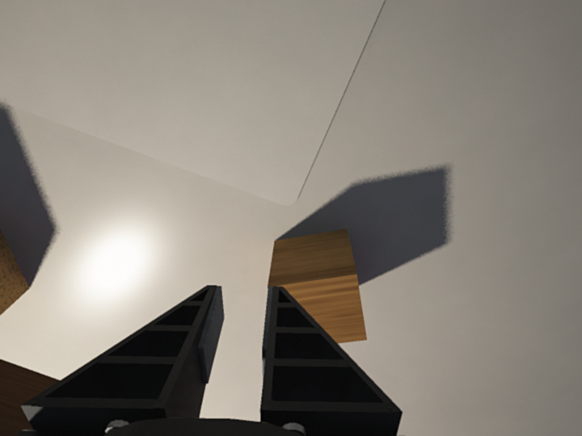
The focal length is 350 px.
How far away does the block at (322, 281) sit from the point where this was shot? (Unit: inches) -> 8.5
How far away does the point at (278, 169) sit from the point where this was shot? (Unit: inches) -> 9.5
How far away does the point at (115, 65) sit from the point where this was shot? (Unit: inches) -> 8.4
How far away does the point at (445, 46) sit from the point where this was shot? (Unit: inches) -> 8.0
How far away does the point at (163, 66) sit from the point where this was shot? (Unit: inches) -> 8.4
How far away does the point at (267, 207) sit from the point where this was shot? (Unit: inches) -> 10.1
